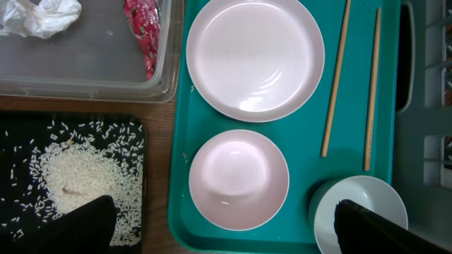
**If I wanted my jaws lined up with the teal tray at (284, 236), how far would I slide sideways? Tell me briefly.**
About 3.2 in right, I think.

**If I wanted my jaws lined up with the small white plate at (256, 49), how far would I slide sideways? Tell me briefly.**
About 1.7 in right, I think.

**If I wanted my jaws lined up with the bowl at (363, 189), how far would I slide sideways? Tell me briefly.**
About 7.5 in right, I think.

**If I wanted my jaws lined up with the tissue at (29, 20), how far would I slide sideways? Tell me briefly.**
About 9.1 in left, I think.

**Along the approach direction, how far must the gripper still advance to reach the bowl at (363, 189)? Tell me briefly.**
Still 6.9 in.

**The teal tray at (284, 236) — how far ahead of the fingertips along the approach axis? Tell me briefly.**
Approximately 5.9 in.

**Depth estimate for the tissue at (29, 20), please. Tell me briefly.**
I'd say 10.5 in.

**In this camera frame, is the teal tray at (284, 236) above or below where the gripper is pointing, i.e. should it move up or down? Tell me briefly.**
Down, as the camera sees it.

